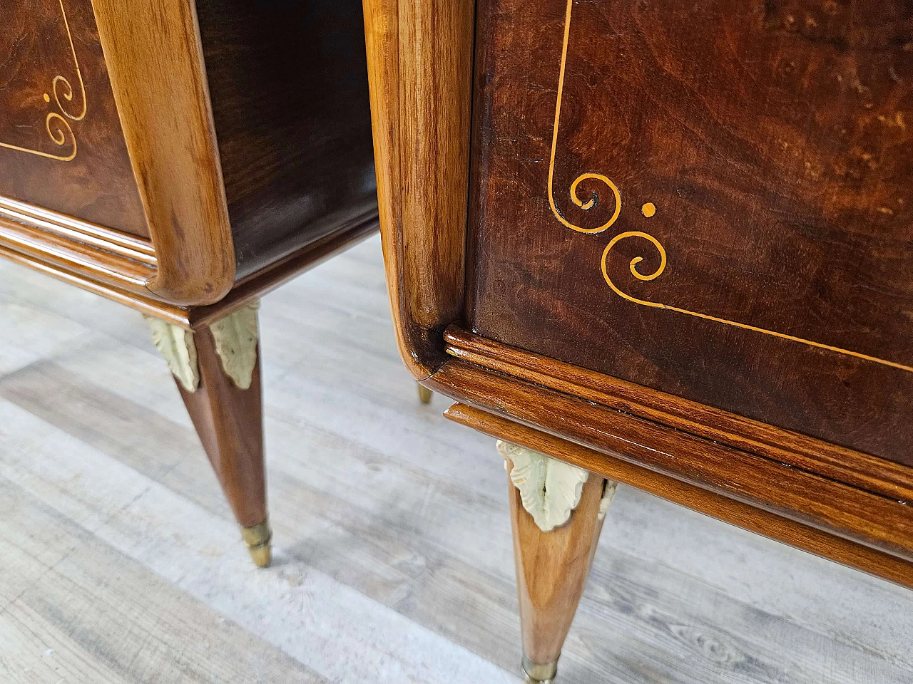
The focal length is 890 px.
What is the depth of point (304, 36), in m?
0.52
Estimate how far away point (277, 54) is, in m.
0.50
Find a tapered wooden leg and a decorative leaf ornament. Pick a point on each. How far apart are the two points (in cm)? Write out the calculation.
Tapered wooden leg: at (227, 410), depth ≈ 61.6 cm
Decorative leaf ornament: at (544, 484), depth ≈ 47.6 cm
Difference in the image plane ≈ 20.8 cm
Depth difference = 61.6 - 47.6 = 14.0 cm
Straight-line distance = sqrt(difference in the image plane^2 + depth difference^2) = sqrt(20.8^2 + 14.0^2) = 25.1 cm
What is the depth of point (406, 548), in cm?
72.9
